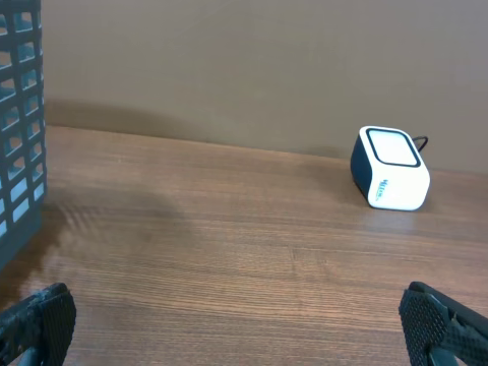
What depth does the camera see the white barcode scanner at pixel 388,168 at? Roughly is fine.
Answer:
Approx. 47 centimeters.
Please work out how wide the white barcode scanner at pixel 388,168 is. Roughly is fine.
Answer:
Approx. 11 centimeters.
